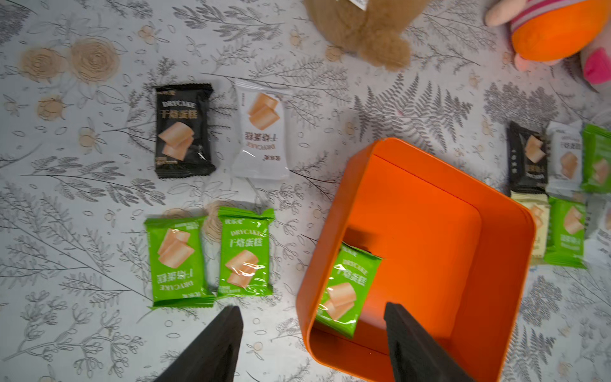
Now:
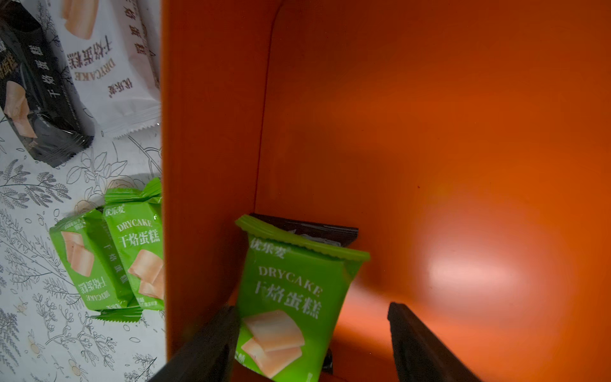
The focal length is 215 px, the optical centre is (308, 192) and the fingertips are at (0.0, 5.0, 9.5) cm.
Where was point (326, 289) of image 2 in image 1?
[369, 272]
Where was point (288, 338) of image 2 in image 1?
[348, 297]
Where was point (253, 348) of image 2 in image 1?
[328, 305]
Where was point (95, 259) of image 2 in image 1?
[192, 254]
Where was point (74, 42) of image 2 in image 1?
[251, 127]
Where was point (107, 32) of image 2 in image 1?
[276, 133]
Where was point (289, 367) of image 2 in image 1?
[345, 314]
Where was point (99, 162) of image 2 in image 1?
[212, 186]
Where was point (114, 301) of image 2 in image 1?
[195, 289]
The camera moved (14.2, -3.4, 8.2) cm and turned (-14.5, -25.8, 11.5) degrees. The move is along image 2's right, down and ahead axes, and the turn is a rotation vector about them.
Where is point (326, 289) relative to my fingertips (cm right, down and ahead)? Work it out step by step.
Match in image 1: (369, 272)
Lens distortion: small
Corrected for the turn = (369, 272) rotated by (14.5, 25.8, -11.5) degrees = (504, 200)
Parallax in x = 504 - 326 = 178 px
Pixels from centre = 504 - 308 = 196 px
Depth = (focal length · move right - pixels from centre · move ahead) / parallax = (215 · 14.2 - 196 · 8.2) / 178 = (3053 - 1607.2) / 178 = 1445.8 / 178 = 8.1 cm
Right of the camera ≈ 0.7 cm
Down from the camera ≈ 3.4 cm
From the fingertips = (right, down, depth) - fingertips = (0.7, 3.4, 8.1) - (0.0, 5.0, 9.5) = (0.7, -1.6, -1.4) cm
Between the fingers? no
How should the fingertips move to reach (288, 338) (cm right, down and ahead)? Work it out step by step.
Match in image 1: (348, 297)
Lens distortion: small
Corrected for the turn = (348, 297) rotated by (14.5, 25.8, -11.5) degrees = (476, 230)
Parallax in x = 476 - 288 = 188 px
Pixels from centre = 476 - 308 = 168 px
Depth = (focal length · move right - pixels from centre · move ahead) / parallax = (215 · 14.2 - 168 · 8.2) / 188 = (3053 - 1377.6) / 188 = 1675.4 / 188 = 8.9 cm
Right of the camera ≈ -0.8 cm
Down from the camera ≈ 5.6 cm
From the fingertips = (right, down, depth) - fingertips = (-0.8, 5.6, 8.9) - (0.0, 5.0, 9.5) = (-0.8, 0.6, -0.6) cm
Between the fingers? yes
